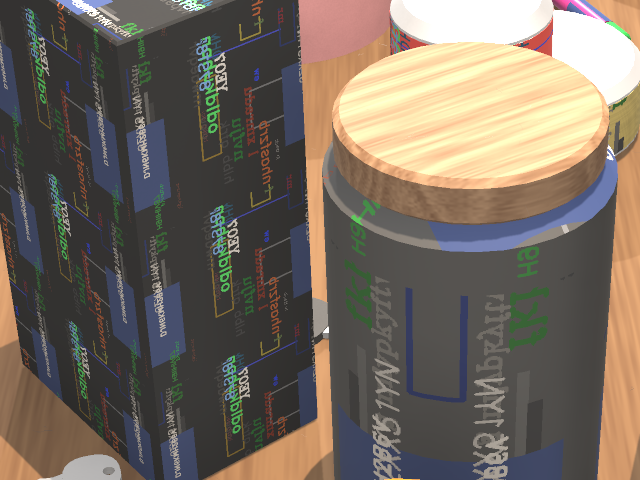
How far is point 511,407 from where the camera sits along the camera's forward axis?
1.763 ft

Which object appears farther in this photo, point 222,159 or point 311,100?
point 311,100

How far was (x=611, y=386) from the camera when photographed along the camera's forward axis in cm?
65.5

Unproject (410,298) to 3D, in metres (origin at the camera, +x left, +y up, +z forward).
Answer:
(-0.025, -0.016, 0.519)

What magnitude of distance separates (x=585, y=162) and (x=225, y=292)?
0.441 ft

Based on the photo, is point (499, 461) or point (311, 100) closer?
point (499, 461)

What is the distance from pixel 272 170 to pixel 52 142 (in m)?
0.068

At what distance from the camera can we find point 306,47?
841 mm

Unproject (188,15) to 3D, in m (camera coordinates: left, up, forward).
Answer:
(0.037, 0.063, 0.529)

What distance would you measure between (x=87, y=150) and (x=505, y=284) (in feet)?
0.441

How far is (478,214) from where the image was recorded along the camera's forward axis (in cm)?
50.1

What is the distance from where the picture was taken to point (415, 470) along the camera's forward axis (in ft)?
1.819

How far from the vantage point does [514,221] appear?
0.506 metres

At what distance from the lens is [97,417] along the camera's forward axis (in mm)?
636

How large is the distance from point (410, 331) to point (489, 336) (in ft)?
0.072

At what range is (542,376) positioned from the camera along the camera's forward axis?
21.06 inches

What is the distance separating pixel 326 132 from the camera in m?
0.797

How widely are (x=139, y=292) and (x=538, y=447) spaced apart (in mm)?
128

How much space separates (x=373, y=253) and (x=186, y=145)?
70 millimetres

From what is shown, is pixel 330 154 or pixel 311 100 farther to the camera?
pixel 311 100

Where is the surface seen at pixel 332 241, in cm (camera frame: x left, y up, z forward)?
(-0.4, 0.0, 53.6)
